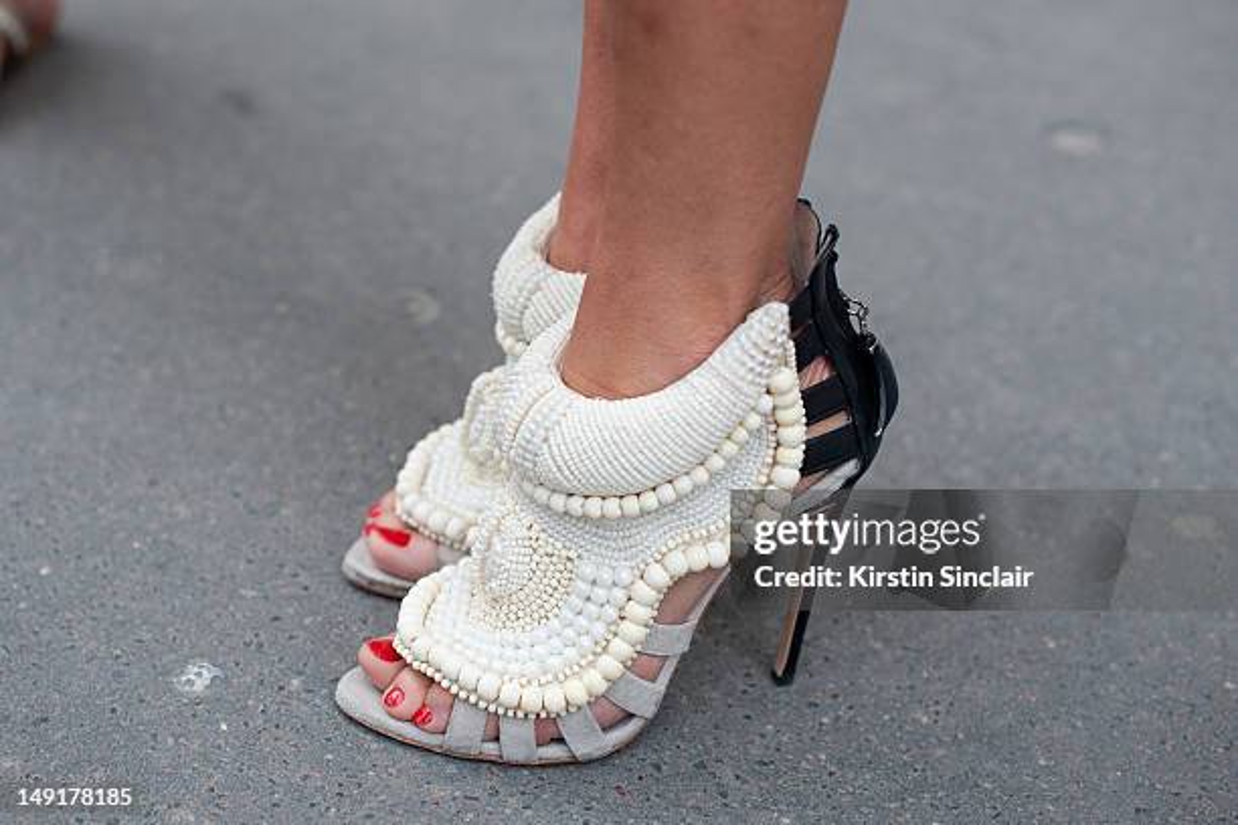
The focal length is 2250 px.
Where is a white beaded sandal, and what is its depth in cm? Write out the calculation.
Pixel: (624, 526)
Edge pixels: (401, 741), (854, 304)
Size in pixels = √((854 - 401)² + (741 - 304)²) = 629 px
Actual size ≈ 26.0 cm
Distance = focal length · actual size / size in pixels = 2250 · 26.0 / 629 = 93.0 cm
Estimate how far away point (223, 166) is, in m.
1.37
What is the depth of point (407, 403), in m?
1.17
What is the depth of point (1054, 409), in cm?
121.4
